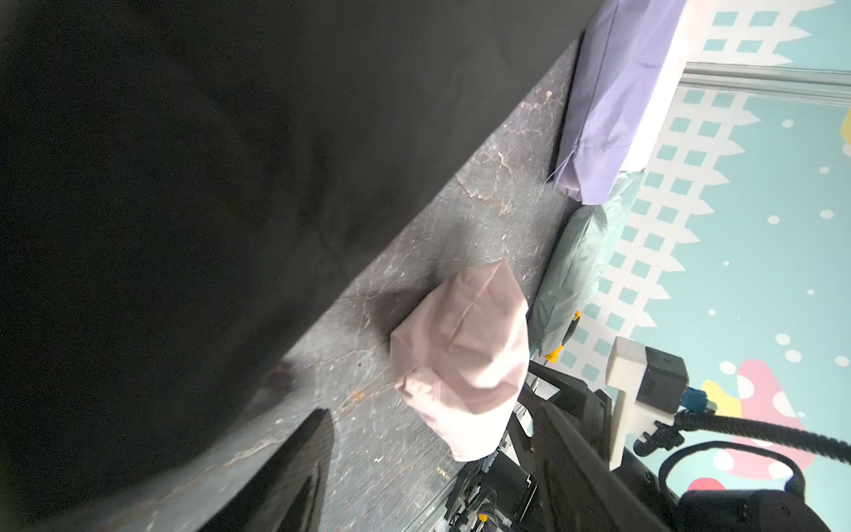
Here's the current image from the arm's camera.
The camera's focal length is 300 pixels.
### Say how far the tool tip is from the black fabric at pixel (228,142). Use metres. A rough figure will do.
approx 0.09 m

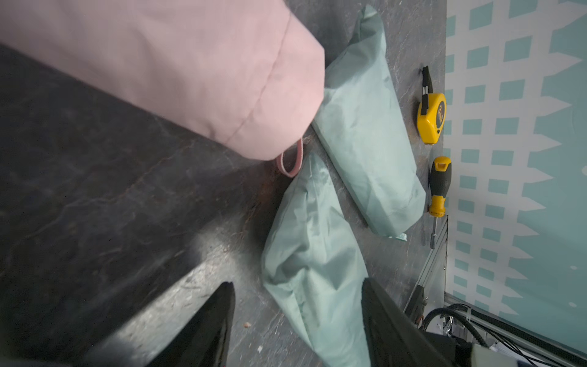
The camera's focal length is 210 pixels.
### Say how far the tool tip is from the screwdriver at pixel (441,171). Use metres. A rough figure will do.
approx 0.37 m

